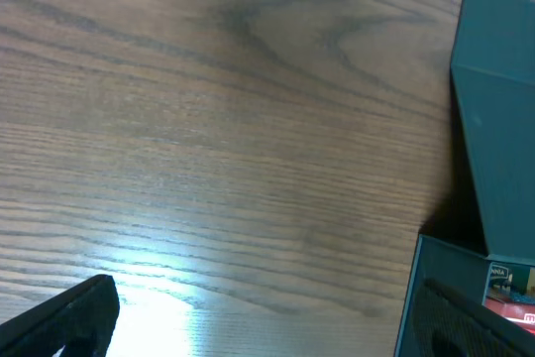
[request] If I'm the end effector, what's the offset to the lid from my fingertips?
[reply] 24.8 cm right, then 4.3 cm up, then 26.5 cm forward
